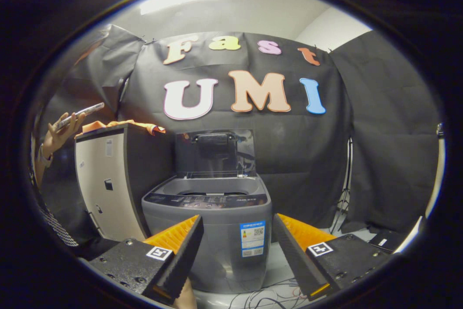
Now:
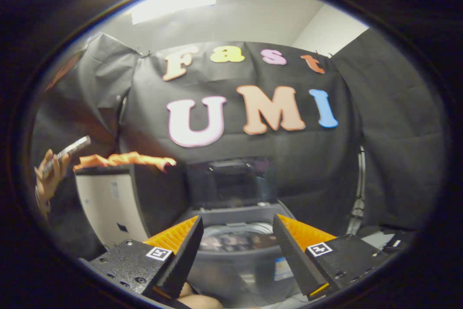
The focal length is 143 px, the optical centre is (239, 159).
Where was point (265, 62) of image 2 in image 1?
[260, 51]
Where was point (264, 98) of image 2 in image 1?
[254, 81]
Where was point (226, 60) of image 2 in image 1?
[223, 48]
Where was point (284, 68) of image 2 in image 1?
[277, 57]
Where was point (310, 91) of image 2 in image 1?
[300, 79]
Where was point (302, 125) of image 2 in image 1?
[288, 108]
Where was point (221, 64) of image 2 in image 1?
[217, 51]
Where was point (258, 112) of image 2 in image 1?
[246, 94]
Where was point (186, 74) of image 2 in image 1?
[185, 59]
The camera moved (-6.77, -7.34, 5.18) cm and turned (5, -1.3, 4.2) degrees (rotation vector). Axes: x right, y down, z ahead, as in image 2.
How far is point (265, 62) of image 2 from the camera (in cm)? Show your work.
Match in image 1: (260, 51)
Lens distortion: too large to triangulate
Depth ≈ 71.1 cm
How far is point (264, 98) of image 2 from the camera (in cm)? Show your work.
Match in image 1: (254, 81)
Lens distortion: too large to triangulate
Depth ≈ 68.1 cm
